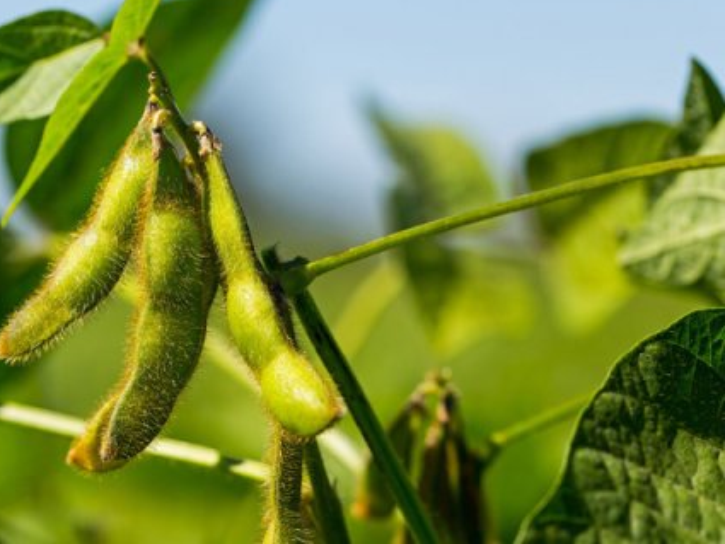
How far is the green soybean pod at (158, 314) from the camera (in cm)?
44.8
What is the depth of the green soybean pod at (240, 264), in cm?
44.3
